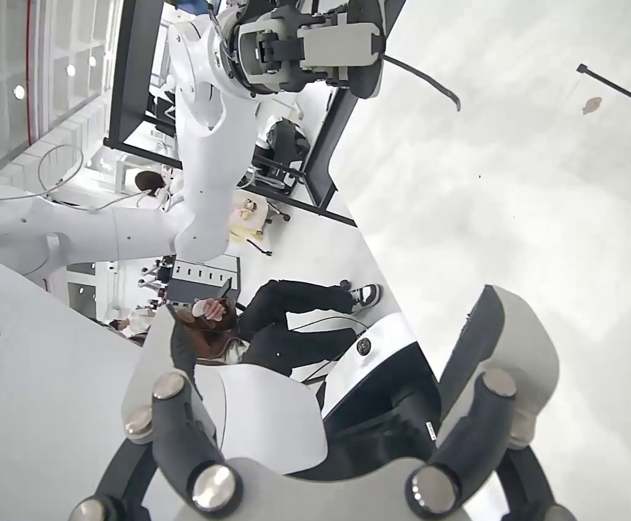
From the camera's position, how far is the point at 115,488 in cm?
6.9

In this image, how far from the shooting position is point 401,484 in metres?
0.059

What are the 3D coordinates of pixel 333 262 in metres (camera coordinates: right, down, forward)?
(0.088, 0.007, 1.614)

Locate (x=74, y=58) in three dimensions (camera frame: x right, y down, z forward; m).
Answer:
(-2.778, -2.315, 3.411)

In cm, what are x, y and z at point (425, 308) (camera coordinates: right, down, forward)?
(11.6, 5.0, 31.5)

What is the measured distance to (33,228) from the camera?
1.373ft

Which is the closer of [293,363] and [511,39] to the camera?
[511,39]

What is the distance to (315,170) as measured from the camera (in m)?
1.018

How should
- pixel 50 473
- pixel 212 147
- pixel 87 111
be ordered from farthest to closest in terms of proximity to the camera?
1. pixel 87 111
2. pixel 212 147
3. pixel 50 473

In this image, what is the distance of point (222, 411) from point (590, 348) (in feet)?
1.331

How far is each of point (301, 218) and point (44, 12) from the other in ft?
10.870

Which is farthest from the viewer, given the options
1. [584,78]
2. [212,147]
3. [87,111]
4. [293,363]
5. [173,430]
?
[87,111]

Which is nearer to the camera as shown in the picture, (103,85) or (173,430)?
(173,430)

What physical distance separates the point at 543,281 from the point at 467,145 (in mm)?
168

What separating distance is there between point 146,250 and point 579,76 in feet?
1.941

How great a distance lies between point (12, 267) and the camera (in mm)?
420

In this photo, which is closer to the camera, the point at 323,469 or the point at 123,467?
the point at 123,467

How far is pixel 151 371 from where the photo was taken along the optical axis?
0.090m

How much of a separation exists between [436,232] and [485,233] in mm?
61

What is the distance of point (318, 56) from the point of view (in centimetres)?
18.3

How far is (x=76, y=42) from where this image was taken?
3350 mm

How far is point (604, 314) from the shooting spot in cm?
17.7

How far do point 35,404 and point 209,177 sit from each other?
31.0 centimetres
